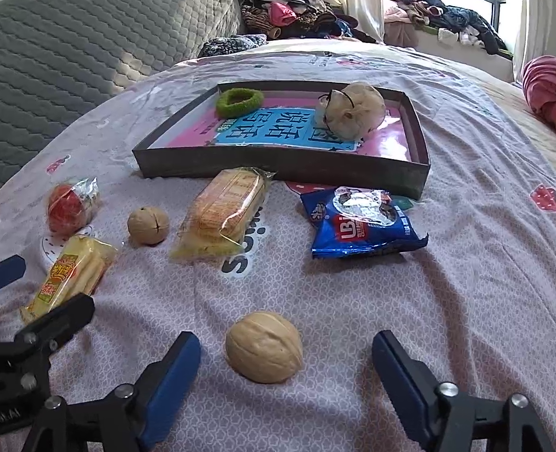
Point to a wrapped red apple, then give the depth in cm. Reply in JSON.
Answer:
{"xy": [68, 209], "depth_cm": 19.5}

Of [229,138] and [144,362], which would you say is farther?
[229,138]

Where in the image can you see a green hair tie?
[239, 100]

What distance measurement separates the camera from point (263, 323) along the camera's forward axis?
110 millimetres

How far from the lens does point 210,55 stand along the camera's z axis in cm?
106.9

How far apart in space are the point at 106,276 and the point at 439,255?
0.23 metres

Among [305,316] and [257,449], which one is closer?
[257,449]

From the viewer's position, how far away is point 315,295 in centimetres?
14.3

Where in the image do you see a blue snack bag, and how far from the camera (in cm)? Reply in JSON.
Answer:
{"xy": [363, 225], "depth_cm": 15.3}

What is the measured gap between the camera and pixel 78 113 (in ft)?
1.90

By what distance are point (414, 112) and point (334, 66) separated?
1.232 ft

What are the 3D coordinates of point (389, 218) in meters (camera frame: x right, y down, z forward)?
(0.068, -0.006, 0.157)

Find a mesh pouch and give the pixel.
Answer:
[352, 110]

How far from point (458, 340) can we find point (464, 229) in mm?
103

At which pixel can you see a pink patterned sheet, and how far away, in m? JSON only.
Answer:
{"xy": [488, 262], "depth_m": 0.149}

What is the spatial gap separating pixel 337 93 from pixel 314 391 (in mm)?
292

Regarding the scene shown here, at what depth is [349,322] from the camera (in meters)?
0.13

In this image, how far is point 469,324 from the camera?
0.355ft

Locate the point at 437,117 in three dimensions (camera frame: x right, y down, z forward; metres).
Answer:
(0.239, -0.175, 0.341)

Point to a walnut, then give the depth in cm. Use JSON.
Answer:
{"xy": [264, 346], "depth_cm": 10.3}

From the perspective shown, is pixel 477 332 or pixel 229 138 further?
pixel 229 138

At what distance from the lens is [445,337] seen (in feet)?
0.37

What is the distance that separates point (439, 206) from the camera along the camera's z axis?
0.660ft
